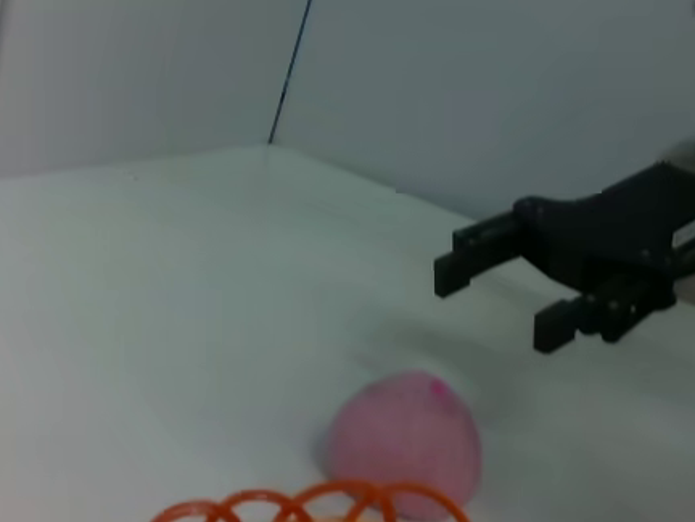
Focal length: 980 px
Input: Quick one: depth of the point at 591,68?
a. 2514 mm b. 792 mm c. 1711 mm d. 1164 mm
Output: b. 792 mm
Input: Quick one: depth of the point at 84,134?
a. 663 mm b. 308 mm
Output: a. 663 mm
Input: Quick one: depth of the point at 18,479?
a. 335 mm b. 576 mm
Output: a. 335 mm
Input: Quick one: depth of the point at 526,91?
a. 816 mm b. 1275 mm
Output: a. 816 mm
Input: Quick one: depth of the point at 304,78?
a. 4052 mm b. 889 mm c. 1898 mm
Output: b. 889 mm
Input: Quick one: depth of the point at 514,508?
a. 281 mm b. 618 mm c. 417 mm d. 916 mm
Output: c. 417 mm
